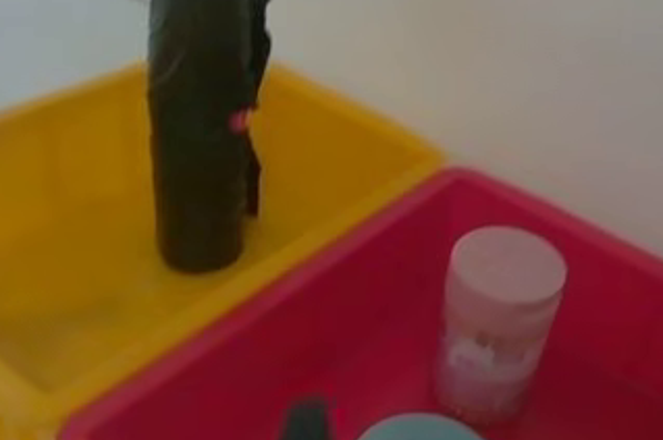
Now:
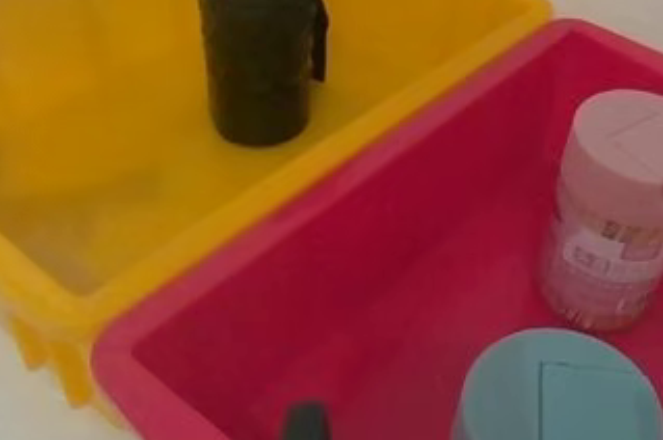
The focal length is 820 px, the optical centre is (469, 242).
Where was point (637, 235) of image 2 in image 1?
[503, 344]
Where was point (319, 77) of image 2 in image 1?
[252, 213]
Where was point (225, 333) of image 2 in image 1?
[165, 425]
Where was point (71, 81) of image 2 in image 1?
[36, 218]
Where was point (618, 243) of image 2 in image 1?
[490, 351]
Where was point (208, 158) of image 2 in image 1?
[156, 281]
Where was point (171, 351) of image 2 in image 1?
[123, 438]
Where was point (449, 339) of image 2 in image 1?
[356, 433]
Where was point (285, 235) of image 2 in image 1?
[217, 345]
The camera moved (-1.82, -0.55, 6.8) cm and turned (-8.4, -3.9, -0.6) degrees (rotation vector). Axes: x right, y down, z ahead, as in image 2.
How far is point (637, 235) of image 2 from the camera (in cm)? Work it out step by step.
Same point in image 1: (503, 344)
Lens distortion: small
Corrected for the turn = (503, 344) rotated by (8.4, 3.9, 0.6) degrees = (558, 224)
Disparity in x = 558 - 637 = -79 px
Pixels from centre = 558 - 469 = 89 px
Depth = (focal length * move right - pixels from centre * move ahead) / disparity = (820 * (-1.82) - 89 * 6.8) / (-79) = (-1492.4 - 605.2) / (-79) = -2097.6 / (-79) = 26.6 cm
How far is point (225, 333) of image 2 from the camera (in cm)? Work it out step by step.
Same point in image 1: (165, 425)
Lens distortion: small
Corrected for the turn = (165, 425) rotated by (8.4, 3.9, 0.6) degrees = (231, 297)
Disparity in y = 297 - 333 = -36 px
Pixels from centre = 297 - 242 = 55 px
Depth = (focal length * move down - pixels from centre * move ahead) / disparity = (820 * (-0.55) - 55 * 6.8) / (-36) = (-451 - 374) / (-36) = -825 / (-36) = 22.9 cm
